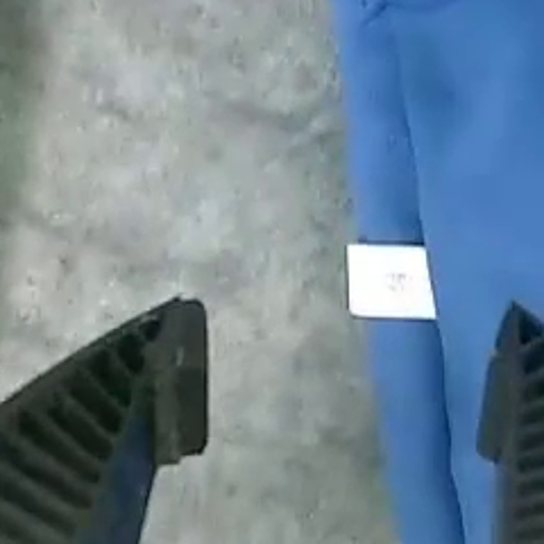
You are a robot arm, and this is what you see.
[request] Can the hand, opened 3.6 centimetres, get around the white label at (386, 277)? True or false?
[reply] true
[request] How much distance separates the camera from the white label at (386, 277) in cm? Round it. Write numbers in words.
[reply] nineteen centimetres
